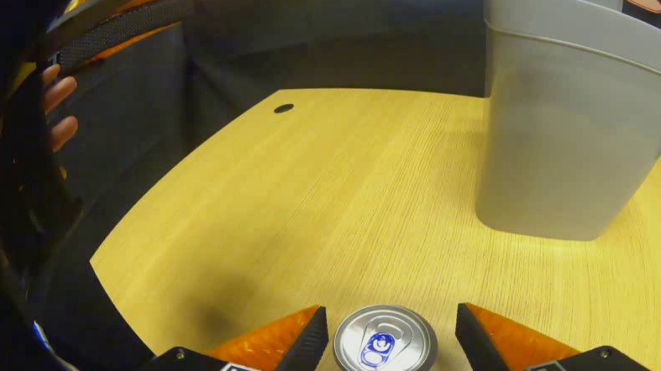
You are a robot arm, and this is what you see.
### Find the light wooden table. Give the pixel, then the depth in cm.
(321, 180), 40.3 cm

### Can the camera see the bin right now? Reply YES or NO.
YES

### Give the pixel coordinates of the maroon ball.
I don't see a maroon ball.

